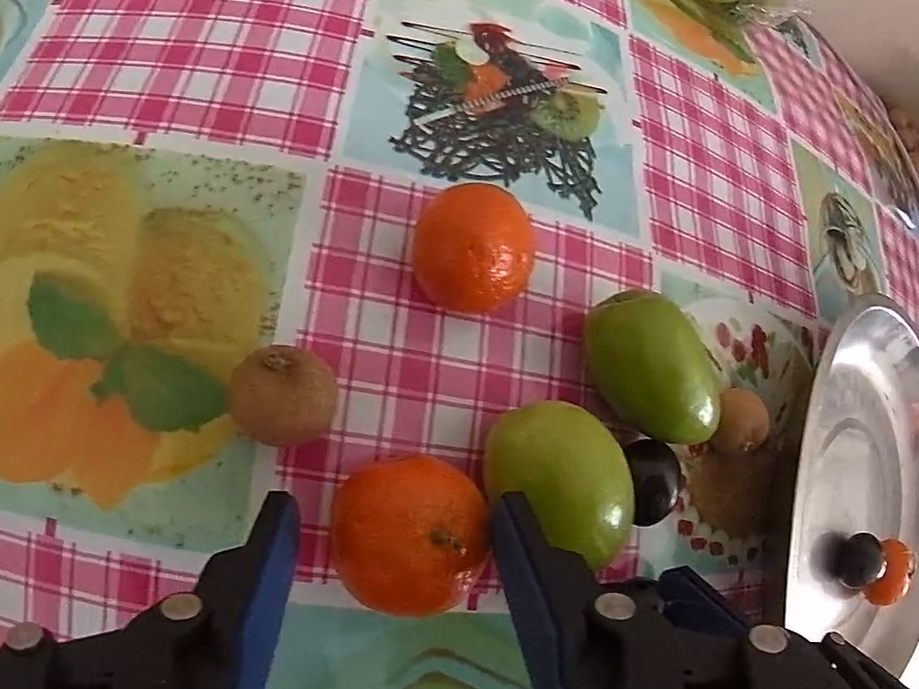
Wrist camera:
[request] Give me the depth of the kiwi at pixel (280, 386). In cm, please. Just the number.
[reply] 12.2
[request] i need the depth for the steel bowl
In cm, please. Just the number.
[reply] 20.3
[request] For a 5.9 cm opening, is the kiwi at pixel (280, 386) narrow enough?
[reply] Yes.
[request] How far from the steel bowl at pixel (846, 461) is the orange at pixel (410, 523), in cm? Just the number.
[reply] 25.2
